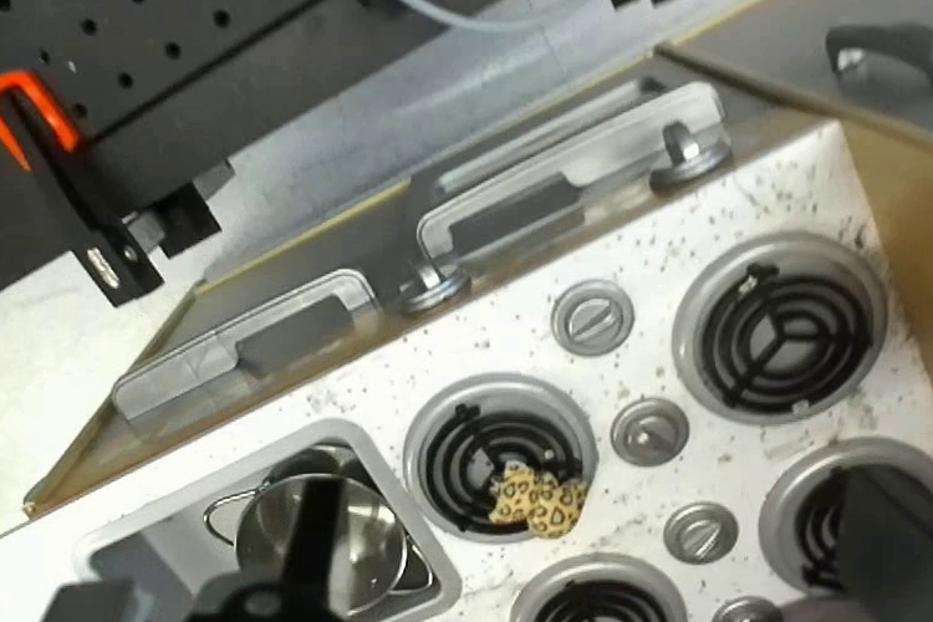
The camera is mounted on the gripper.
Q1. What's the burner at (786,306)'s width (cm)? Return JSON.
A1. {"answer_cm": 13.0}

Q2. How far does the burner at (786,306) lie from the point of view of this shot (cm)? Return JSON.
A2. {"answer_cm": 57.1}

